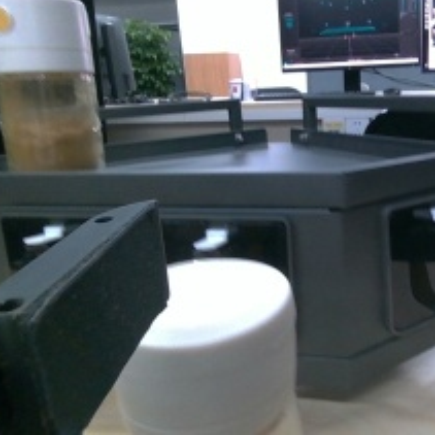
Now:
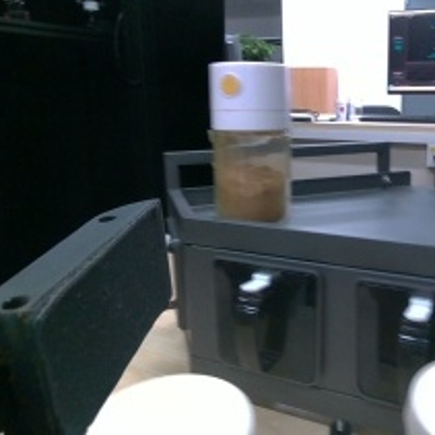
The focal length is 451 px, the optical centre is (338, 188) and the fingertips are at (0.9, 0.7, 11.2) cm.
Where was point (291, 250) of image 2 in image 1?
[85, 196]
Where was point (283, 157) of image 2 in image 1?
[82, 101]
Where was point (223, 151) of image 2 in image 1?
[8, 98]
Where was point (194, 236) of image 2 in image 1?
out of view
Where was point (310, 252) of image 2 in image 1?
[105, 196]
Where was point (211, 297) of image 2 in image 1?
[3, 259]
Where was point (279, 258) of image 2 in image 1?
[73, 207]
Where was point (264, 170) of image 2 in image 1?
[61, 117]
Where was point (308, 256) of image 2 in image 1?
[103, 201]
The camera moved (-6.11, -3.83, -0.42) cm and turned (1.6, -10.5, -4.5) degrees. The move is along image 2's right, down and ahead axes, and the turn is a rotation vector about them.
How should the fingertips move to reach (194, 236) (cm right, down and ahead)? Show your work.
Same point in image 1: out of view, so can't triangulate
Depth ≈ 27.5 cm
Right of the camera = (x − centre x) × depth ÷ focal length = (194 − 338) × 27.5 ÷ 451 = -8.8 cm
Down from the camera = (y − centre y) × depth ÷ focal length = (236 − 188) × 27.5 ÷ 451 = 2.9 cm
Offset = (right, down, depth) − fingertips = (-8.8, 2.9, 27.5) − (0.9, 0.7, 11.2) = (-9.7, 2.2, 16.3) cm
Between the fingers? no
